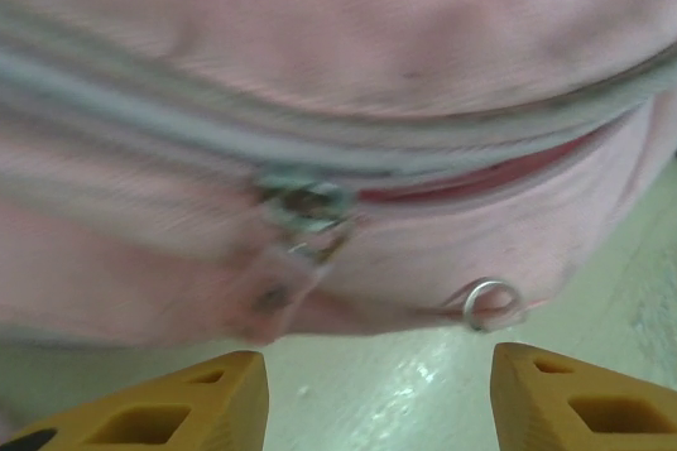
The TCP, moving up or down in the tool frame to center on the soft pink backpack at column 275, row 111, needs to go 52 mm up.
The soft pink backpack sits 66 mm from the camera.
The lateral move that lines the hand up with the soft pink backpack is 15 mm left.
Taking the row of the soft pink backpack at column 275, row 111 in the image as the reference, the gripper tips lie below it.
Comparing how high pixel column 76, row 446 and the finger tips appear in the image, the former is lower.
